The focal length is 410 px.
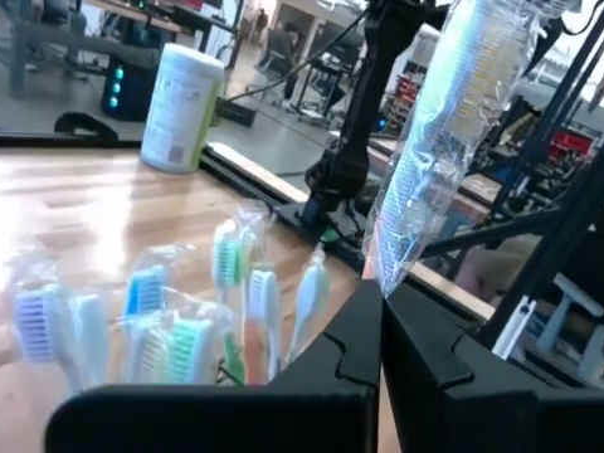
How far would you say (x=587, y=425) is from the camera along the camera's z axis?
3.4 cm

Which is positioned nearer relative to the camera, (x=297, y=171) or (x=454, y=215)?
(x=454, y=215)

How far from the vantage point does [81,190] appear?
624 mm

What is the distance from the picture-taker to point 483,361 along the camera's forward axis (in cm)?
6.1

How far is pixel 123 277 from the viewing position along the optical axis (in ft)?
1.586

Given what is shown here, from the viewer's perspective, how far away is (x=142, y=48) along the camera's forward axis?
3971 mm

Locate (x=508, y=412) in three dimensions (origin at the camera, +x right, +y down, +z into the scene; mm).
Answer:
(20, 18, 38)

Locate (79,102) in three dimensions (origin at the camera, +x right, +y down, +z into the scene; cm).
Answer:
(-189.1, -106.1, 365.2)

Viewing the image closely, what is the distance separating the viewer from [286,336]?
48.7 cm

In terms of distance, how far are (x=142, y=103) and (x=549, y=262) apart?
3.886 metres

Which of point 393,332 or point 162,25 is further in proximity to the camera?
point 162,25

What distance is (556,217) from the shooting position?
0.519 metres

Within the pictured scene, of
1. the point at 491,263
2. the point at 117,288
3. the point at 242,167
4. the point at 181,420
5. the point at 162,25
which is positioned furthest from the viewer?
the point at 162,25

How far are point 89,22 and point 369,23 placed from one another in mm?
3970

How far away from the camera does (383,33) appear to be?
2.025 feet

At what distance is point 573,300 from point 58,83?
4.373 meters

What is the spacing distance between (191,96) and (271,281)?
23.10 inches
